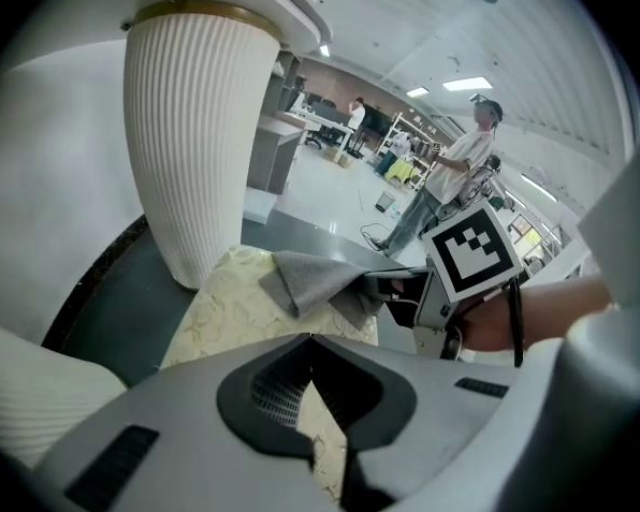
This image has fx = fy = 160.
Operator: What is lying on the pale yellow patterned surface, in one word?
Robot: Cloth
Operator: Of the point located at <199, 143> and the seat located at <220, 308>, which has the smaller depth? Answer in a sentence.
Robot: The closer one is the seat.
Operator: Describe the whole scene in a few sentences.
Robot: A gripper reaches toward a pale patterned surface with a grey cloth on it, while a second device with a black-and-white square marker is held at the right. A large white ribbed object with a gold-coloured rim stands behind on the left. Farther back is a bright room with desks, shelves and people standing.
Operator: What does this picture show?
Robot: It shows a wide-angle view from a gripper near a grey cloth on a patterned surface, with people in a bright workspace behind.
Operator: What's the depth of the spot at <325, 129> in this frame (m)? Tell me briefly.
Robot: About 3.519 m from the camera.
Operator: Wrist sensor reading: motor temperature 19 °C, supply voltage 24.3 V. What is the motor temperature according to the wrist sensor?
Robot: The motor temperature is 19 °C.
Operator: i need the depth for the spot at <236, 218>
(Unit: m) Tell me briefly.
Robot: Close to 0.420 m.
